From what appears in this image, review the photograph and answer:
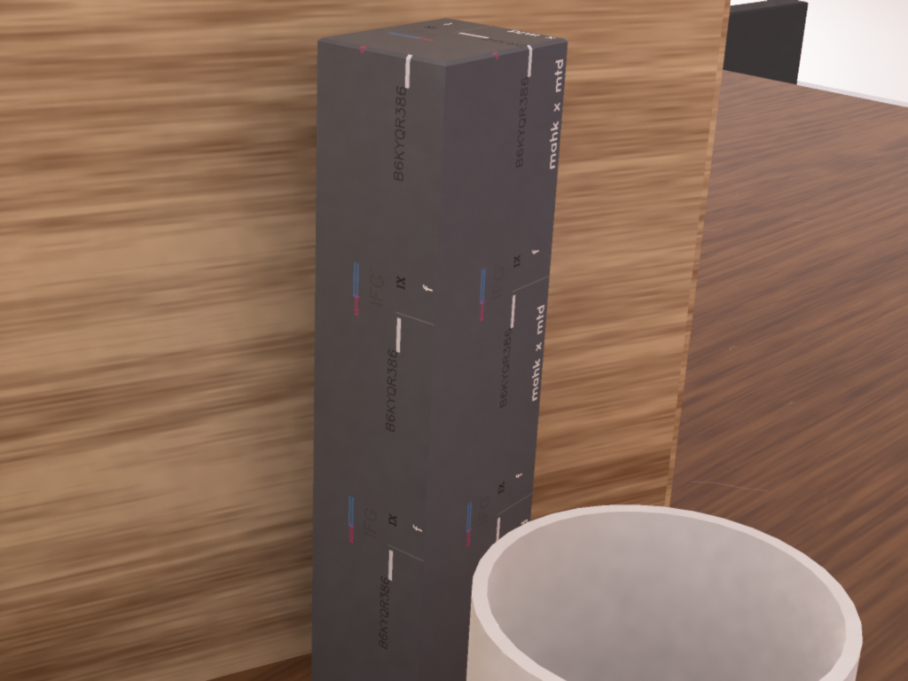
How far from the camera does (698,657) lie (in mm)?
312

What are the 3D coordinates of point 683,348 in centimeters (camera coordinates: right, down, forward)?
(7.4, 0.3, 44.2)

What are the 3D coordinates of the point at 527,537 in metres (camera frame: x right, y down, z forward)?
(0.016, 0.042, 0.291)

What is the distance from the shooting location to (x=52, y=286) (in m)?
0.334

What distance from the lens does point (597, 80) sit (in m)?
0.389

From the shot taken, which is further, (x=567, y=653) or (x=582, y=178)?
(x=582, y=178)

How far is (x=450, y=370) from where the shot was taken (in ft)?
1.068

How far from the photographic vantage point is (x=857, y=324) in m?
0.693

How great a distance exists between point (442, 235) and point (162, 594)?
14.2 cm

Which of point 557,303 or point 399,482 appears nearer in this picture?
point 399,482

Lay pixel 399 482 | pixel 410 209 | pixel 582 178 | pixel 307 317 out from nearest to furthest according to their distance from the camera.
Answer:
1. pixel 410 209
2. pixel 399 482
3. pixel 307 317
4. pixel 582 178

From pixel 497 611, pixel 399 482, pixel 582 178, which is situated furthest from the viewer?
pixel 582 178

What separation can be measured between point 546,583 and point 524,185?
0.312 feet

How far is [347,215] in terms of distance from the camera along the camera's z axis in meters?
0.323

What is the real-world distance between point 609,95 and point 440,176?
0.355 ft

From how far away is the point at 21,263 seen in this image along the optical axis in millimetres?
328

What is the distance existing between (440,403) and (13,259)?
10.7cm

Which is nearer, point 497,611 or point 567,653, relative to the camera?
point 497,611

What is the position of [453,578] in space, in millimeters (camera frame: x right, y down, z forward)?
(0, 61, 353)

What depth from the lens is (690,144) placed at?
413 millimetres

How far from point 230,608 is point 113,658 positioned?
0.035 m

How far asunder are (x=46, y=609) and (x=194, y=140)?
13.2 centimetres

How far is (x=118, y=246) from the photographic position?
338 mm
